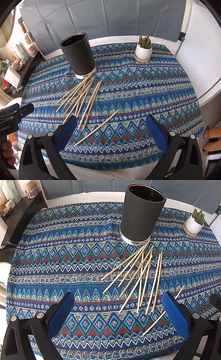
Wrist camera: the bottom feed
<question>Tell me the distance from the viewpoint to the patterned cloth at (65, 260).
a) 31.4 centimeters
b) 19.9 centimeters
c) 49.6 centimeters
d) 78.3 centimeters</question>
<answer>a</answer>
<question>Tell me the distance from the viewpoint to pixel (102, 291).
a) 28.3 centimeters
b) 49.7 centimeters
c) 87.4 centimeters</question>
<answer>a</answer>
<question>Tell me the distance from the viewpoint to the wooden chopsticks at (141, 276).
a) 29.3 centimeters
b) 13.9 centimeters</question>
<answer>a</answer>
<question>Tell me the distance from the viewpoint to the upright black holder at (142, 215).
a) 23.6 centimeters
b) 40.9 centimeters
c) 13.6 centimeters
d) 7.9 centimeters</question>
<answer>a</answer>
<question>Tell me the distance from the viewpoint to pixel (110, 201).
a) 50.8 centimeters
b) 24.1 centimeters</question>
<answer>a</answer>
<question>Tell me the distance from the viewpoint to pixel (44, 199).
a) 26.7 centimeters
b) 45.7 centimeters
c) 78.1 centimeters</question>
<answer>b</answer>
